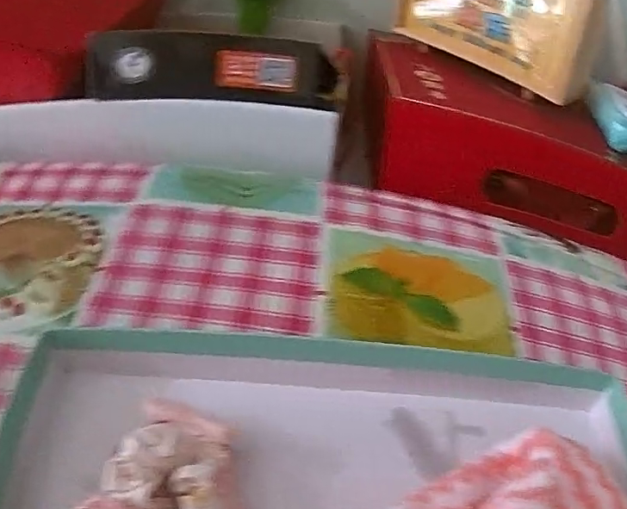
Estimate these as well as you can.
Has the point at <195, 444> got more than 30 cm of space between it and the camera? Reply YES or NO.
Answer:
NO.
in the picture how much farther away the point at <611, 288> is than the point at <93, 481>
Round it.
Answer:
16 cm.
quick check: the point at <35, 18> or the point at <62, 355> closer to cam?
Answer:
The point at <62, 355>.
